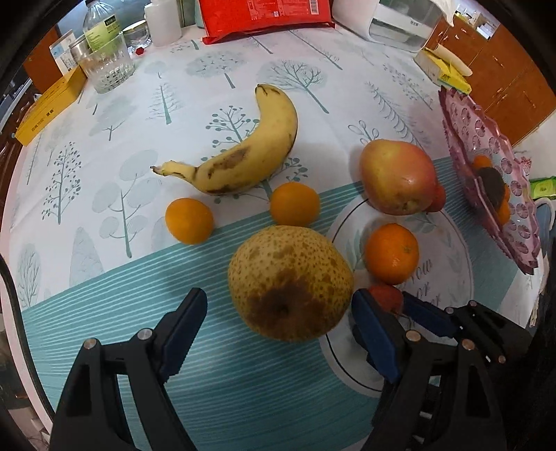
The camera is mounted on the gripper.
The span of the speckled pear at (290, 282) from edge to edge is 62 millimeters.
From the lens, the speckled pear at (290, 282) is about 94 millimeters away.
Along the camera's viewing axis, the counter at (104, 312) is 129 millimeters out.
